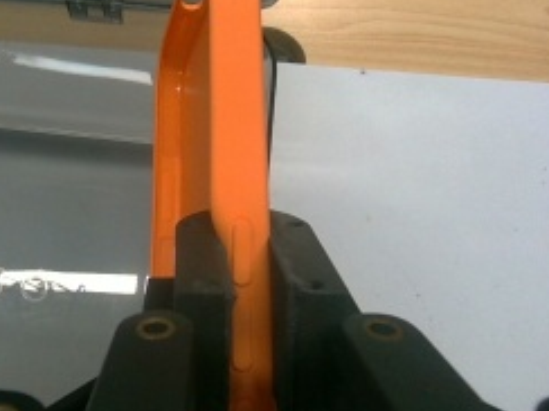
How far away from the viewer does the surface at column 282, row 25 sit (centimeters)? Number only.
31.4
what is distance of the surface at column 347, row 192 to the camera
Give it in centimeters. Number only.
26.1
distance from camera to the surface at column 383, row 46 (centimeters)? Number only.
32.0
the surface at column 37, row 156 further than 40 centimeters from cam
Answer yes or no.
No.
